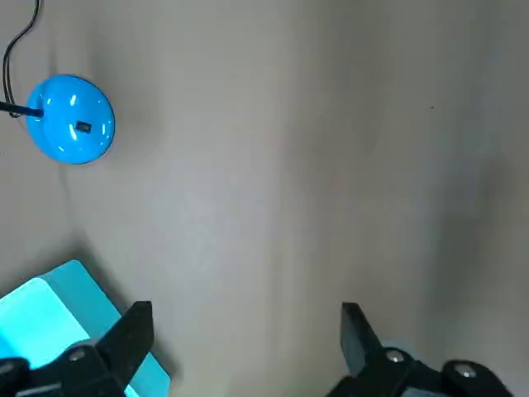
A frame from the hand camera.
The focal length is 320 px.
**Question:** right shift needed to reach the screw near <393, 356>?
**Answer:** yes

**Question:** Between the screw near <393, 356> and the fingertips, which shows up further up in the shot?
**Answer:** the fingertips

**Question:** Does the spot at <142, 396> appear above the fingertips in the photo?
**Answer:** no

